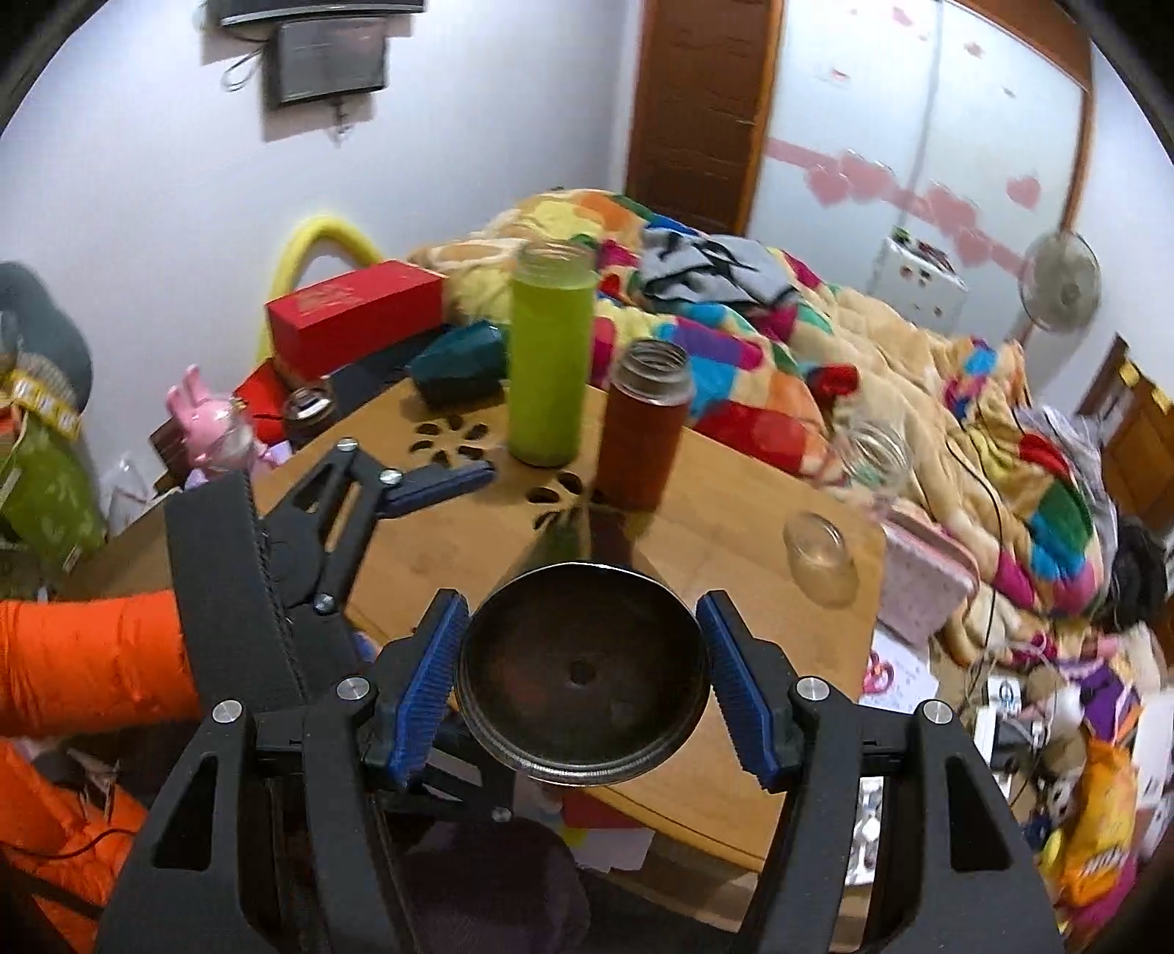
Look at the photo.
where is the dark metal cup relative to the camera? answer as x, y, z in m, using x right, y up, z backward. (0.003, -0.056, -0.128)
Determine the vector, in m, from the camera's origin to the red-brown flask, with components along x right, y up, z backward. (0.048, 0.041, -0.303)
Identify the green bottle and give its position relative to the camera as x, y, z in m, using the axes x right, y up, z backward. (-0.018, 0.091, -0.316)
